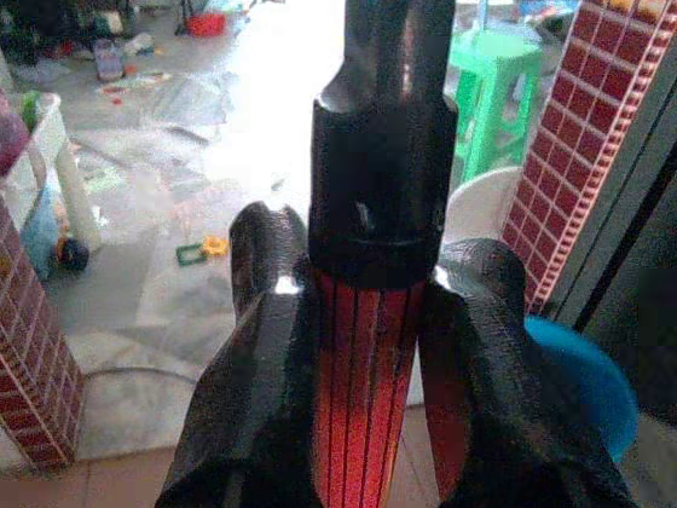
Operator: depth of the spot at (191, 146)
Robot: 168 centimetres
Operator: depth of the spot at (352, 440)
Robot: 11 centimetres
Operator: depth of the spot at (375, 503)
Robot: 12 centimetres
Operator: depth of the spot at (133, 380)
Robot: 97 centimetres
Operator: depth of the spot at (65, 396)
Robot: 85 centimetres
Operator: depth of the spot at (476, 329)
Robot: 7 centimetres
